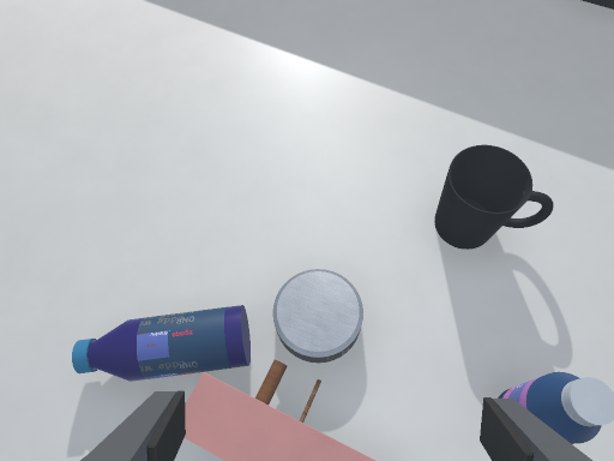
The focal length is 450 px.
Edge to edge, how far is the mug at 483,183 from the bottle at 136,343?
8.6 inches

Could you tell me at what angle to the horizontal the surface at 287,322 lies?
0 degrees

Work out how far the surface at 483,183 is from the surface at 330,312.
8.5 inches

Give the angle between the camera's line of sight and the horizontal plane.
63 degrees

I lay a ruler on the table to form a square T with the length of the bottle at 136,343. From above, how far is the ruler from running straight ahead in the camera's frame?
7 degrees

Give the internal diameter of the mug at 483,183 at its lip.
2.9 inches

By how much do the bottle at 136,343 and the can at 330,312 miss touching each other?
1.0 inches

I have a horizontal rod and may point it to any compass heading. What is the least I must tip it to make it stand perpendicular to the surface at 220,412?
90 degrees

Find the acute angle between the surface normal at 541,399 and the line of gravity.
64 degrees

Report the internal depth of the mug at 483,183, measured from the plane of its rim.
3.4 inches

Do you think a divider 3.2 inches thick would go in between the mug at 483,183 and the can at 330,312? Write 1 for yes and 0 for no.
1

